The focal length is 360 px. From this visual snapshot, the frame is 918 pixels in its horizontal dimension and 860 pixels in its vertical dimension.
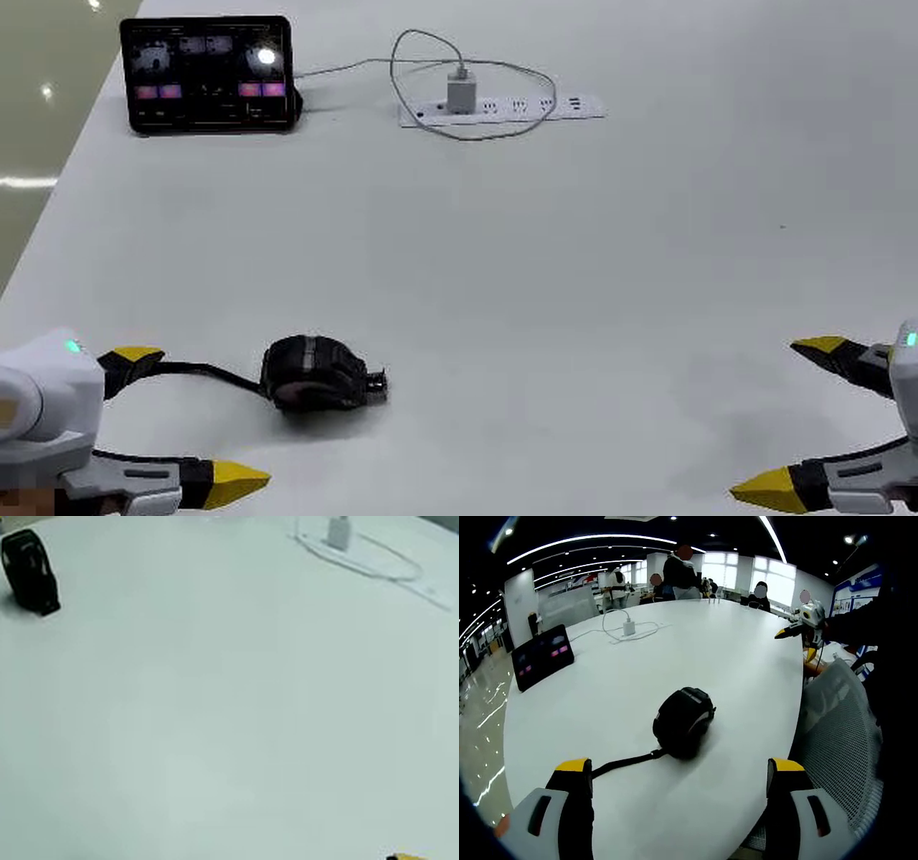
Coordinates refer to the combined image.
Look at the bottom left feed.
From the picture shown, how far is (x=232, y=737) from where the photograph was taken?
0.818 feet

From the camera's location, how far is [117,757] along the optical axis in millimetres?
229

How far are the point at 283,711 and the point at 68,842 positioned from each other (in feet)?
0.576

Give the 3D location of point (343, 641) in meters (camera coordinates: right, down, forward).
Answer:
(0.112, -0.044, 0.337)

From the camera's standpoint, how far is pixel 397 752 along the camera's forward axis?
0.812ft

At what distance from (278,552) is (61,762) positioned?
0.395 metres

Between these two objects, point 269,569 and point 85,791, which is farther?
point 269,569

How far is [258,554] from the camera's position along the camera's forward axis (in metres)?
0.467

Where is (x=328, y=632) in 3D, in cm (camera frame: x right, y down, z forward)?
(9.9, -5.5, 34.7)

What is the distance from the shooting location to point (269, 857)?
19.0cm

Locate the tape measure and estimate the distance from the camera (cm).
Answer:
(29,573), 34.8 cm

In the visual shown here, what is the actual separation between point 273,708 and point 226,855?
0.119 meters

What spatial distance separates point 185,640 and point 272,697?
0.325 feet

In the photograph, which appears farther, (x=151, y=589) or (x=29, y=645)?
(x=151, y=589)

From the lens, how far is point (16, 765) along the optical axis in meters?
0.214

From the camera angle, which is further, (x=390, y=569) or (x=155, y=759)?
(x=390, y=569)

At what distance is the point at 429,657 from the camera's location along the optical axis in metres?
0.332

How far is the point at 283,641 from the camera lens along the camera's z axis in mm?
330
